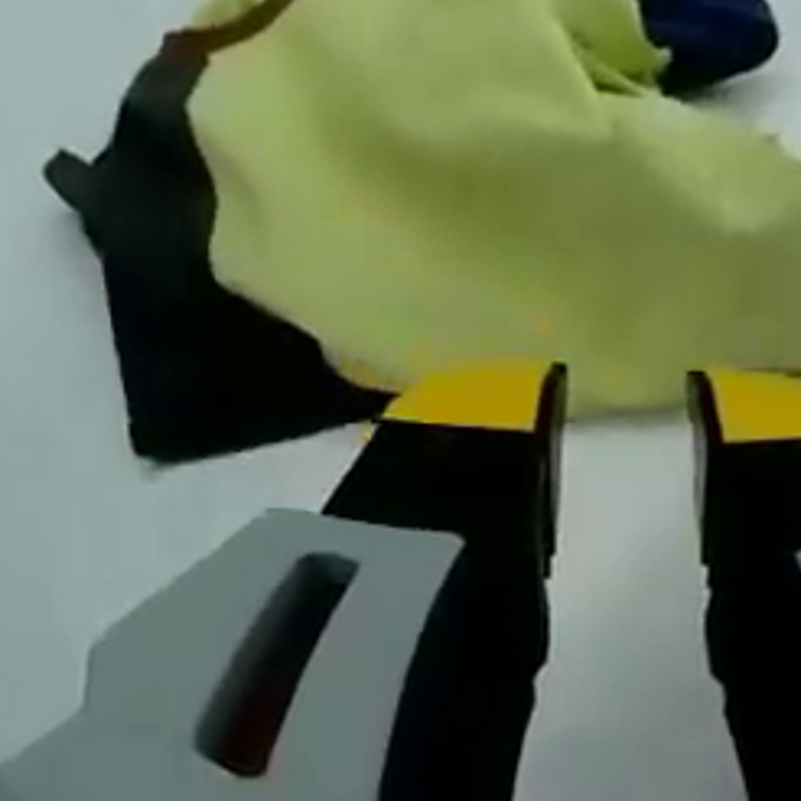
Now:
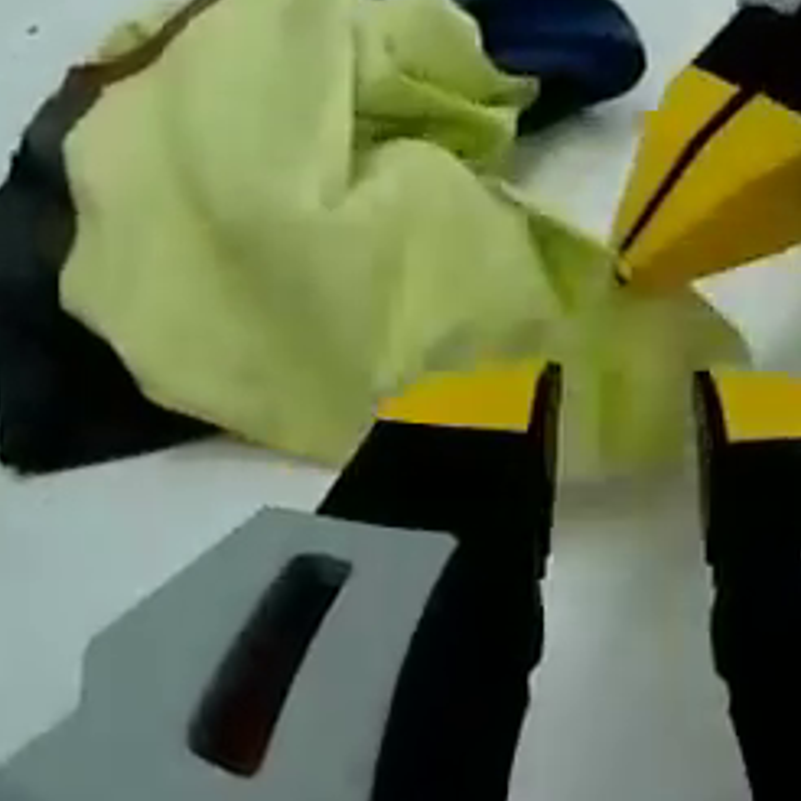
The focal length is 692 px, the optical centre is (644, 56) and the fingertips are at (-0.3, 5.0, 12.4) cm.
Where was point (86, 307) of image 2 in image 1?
[238, 275]
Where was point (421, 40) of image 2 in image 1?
[578, 4]
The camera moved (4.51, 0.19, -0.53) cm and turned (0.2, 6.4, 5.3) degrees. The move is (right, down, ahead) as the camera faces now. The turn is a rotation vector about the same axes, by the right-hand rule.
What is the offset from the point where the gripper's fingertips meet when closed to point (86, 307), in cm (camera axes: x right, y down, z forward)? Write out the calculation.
Same point in image 1: (238, 275)
Lens distortion: too large to triangulate
Depth by eye ≈ 17.2 cm
Right of the camera ≈ -19.7 cm
Down from the camera ≈ 8.9 cm
From the fingertips = (right, down, depth) - fingertips = (-19.7, 8.9, 17.2) - (-0.3, 5.0, 12.4) = (-19.4, 3.9, 4.8) cm
If I closed now, would that point be between the fingertips? no
